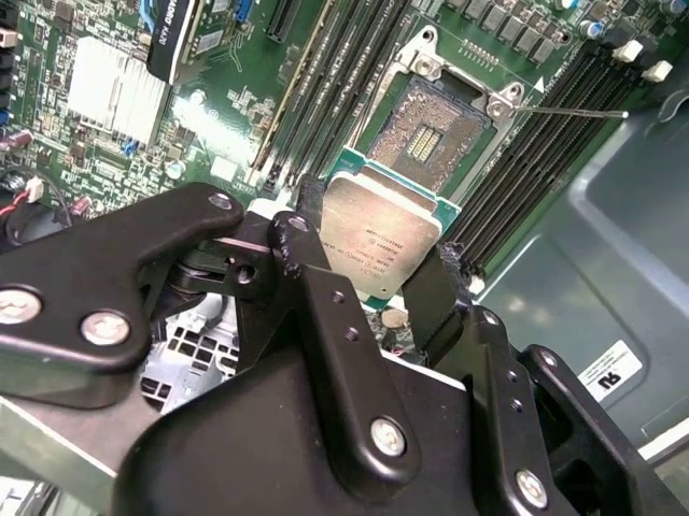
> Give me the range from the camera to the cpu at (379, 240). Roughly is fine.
roughly 146 mm
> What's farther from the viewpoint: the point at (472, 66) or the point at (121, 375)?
the point at (472, 66)
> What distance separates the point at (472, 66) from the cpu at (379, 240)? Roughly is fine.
roughly 131 mm
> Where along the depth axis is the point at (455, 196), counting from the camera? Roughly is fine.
roughly 257 mm
